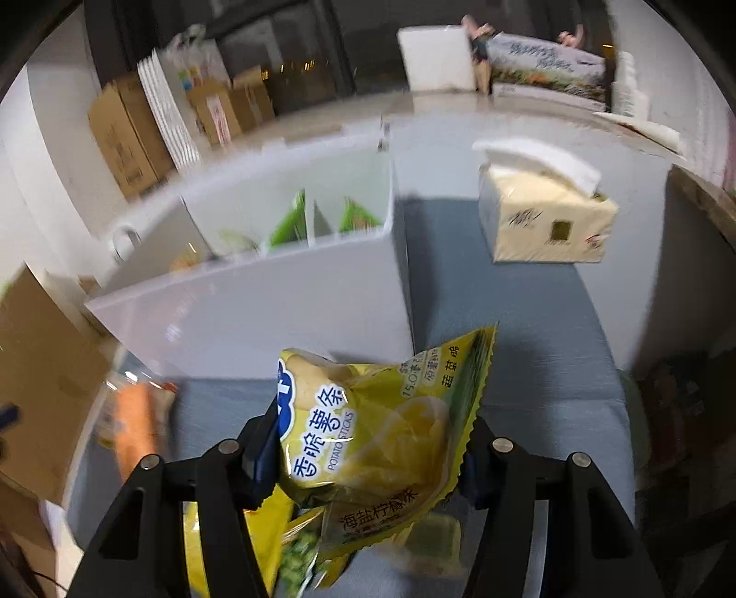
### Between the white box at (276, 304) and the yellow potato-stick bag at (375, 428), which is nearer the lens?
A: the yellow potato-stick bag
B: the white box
A

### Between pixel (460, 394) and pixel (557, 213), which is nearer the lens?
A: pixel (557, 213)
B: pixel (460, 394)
B

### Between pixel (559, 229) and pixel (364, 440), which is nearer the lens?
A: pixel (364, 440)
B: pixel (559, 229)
A

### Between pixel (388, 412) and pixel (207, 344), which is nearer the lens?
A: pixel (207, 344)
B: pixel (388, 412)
B

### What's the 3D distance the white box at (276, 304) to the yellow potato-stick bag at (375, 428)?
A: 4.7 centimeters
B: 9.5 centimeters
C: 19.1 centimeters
B

